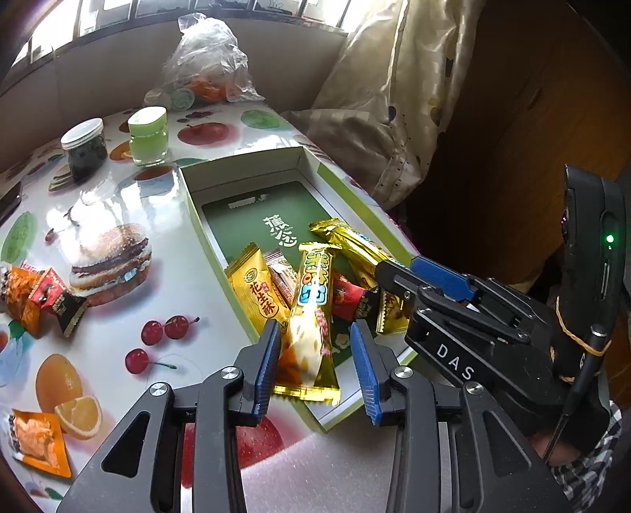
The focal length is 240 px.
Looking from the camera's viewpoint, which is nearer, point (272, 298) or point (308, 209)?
point (272, 298)

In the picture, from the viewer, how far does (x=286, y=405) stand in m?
0.145

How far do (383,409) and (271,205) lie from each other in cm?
21.6

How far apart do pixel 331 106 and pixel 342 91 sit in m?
0.059

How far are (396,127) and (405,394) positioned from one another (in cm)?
59.6

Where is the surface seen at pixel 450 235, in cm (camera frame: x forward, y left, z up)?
(82.1, -52.6, 11.2)

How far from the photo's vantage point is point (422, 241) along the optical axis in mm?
865

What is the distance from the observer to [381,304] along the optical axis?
18.0 centimetres

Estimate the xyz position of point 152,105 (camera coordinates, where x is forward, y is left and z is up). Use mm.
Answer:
(309, 305, 301)

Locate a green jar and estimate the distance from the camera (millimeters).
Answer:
(148,136), 209 millimeters

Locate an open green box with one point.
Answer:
(189, 189)

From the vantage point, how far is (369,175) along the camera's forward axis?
0.577 meters

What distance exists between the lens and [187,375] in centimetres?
13.7

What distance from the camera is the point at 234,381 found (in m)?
0.073

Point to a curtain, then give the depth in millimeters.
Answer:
[379,98], 536 millimeters

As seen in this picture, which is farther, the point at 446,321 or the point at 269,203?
the point at 269,203

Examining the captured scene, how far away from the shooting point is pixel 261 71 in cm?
46.3

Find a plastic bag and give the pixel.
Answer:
[205, 63]

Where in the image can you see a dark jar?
(85, 148)

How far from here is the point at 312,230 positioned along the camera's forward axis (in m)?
0.230

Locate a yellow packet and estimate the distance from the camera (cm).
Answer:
(256, 292), 15.9 cm

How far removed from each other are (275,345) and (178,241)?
148mm
